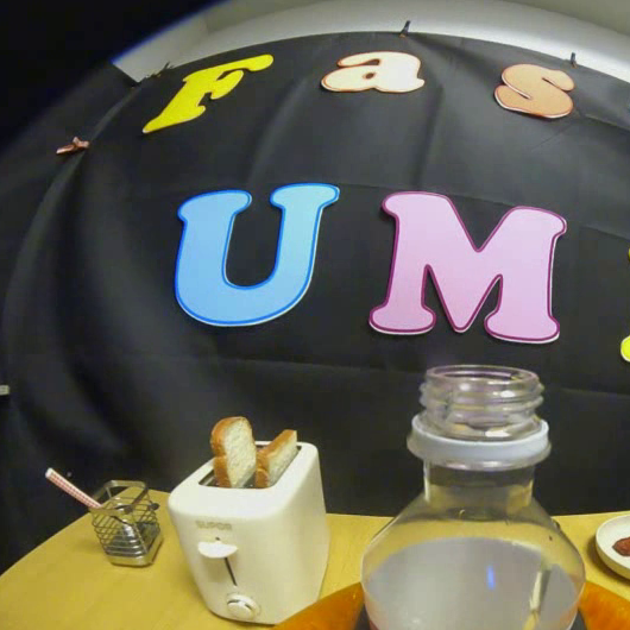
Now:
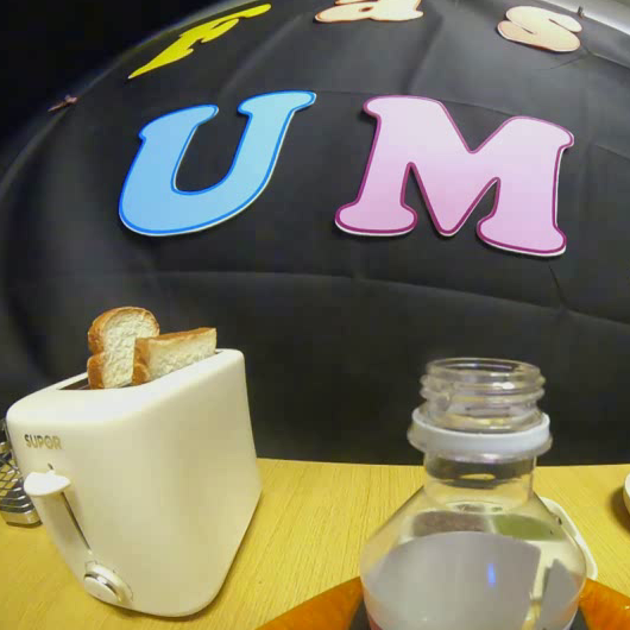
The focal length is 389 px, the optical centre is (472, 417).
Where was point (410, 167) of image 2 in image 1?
[427, 269]
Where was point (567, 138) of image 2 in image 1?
[560, 224]
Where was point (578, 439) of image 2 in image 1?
[573, 489]
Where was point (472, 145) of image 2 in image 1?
[477, 243]
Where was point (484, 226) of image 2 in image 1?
[490, 321]
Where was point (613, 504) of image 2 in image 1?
[588, 548]
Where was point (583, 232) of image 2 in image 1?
[574, 316]
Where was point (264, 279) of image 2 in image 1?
[315, 370]
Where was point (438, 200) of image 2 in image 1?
[451, 300]
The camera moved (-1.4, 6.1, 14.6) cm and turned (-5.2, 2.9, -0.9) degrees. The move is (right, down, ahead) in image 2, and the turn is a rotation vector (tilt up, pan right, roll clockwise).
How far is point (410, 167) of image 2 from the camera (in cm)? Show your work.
In image 1: (427, 269)
Lens distortion: too large to triangulate
Depth by eye ≈ 43.1 cm
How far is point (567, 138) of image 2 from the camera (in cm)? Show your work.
In image 1: (560, 224)
Lens distortion: too large to triangulate
Depth by eye ≈ 47.7 cm
